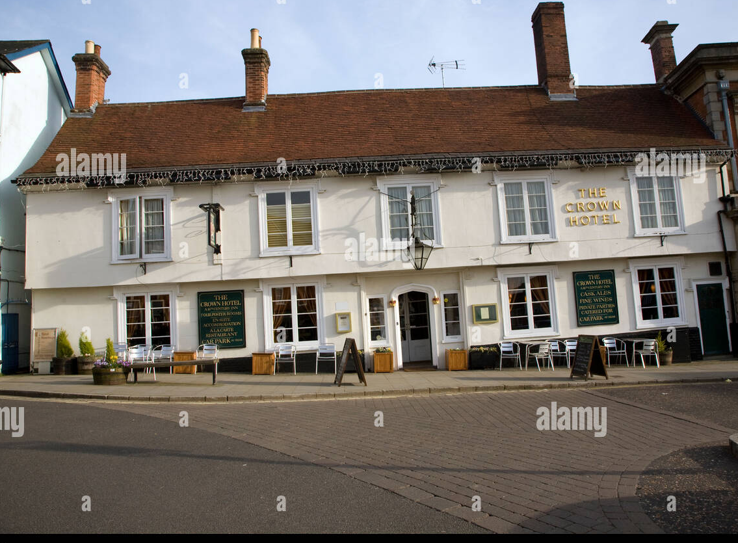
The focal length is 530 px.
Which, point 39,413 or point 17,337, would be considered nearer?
point 39,413

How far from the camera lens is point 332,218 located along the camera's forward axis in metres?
15.9

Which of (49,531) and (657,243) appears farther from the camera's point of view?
(657,243)

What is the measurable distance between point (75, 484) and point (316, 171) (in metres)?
11.4

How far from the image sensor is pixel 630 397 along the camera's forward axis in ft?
35.6

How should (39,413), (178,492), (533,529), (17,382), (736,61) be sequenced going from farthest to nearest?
(736,61) > (17,382) > (39,413) > (178,492) > (533,529)

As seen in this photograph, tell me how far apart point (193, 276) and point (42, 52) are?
10499mm

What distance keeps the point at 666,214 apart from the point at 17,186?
19.8m

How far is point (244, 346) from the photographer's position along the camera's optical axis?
15.8 metres

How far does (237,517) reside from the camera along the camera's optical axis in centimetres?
478

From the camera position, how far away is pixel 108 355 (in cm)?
1524

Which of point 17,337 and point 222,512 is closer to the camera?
point 222,512

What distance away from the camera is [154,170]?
619 inches

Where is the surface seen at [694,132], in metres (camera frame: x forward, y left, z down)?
(17.21, -10.67, -4.56)

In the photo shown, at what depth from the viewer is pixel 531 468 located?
6.09m

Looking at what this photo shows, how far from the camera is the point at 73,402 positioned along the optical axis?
11.7 m

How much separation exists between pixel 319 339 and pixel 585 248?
855 cm

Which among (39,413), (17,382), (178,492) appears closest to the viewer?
(178,492)

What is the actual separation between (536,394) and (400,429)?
468 centimetres

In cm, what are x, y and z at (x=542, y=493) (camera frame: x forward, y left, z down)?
(523, -174, 223)

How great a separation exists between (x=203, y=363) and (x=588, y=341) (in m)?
9.73

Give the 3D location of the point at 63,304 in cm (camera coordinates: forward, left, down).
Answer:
(1596, 912, 99)

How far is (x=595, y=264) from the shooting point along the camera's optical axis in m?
16.3
